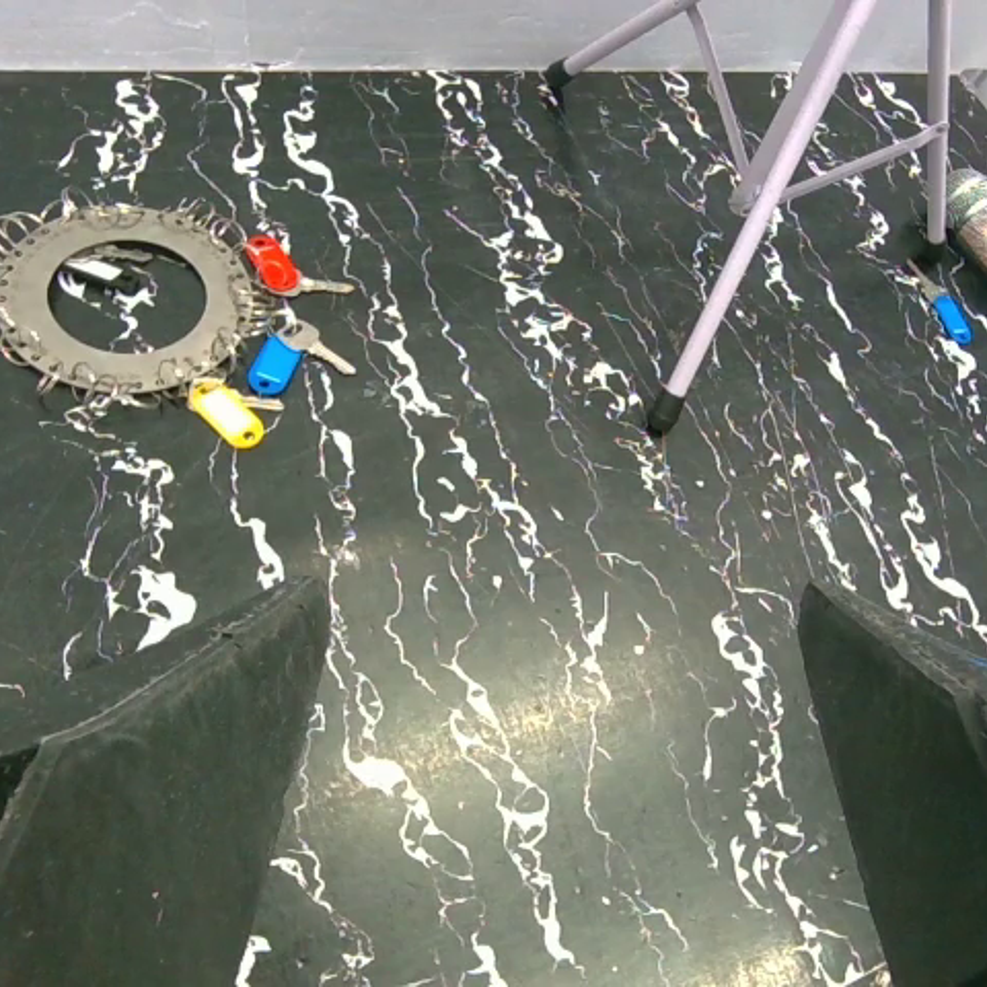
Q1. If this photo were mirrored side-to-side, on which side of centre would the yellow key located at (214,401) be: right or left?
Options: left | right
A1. right

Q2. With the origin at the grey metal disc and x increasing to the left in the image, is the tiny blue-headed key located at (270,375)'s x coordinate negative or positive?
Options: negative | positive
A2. negative

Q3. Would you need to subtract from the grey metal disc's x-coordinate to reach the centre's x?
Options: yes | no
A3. no

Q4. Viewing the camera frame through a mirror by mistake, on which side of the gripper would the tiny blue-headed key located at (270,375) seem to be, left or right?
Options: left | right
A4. right

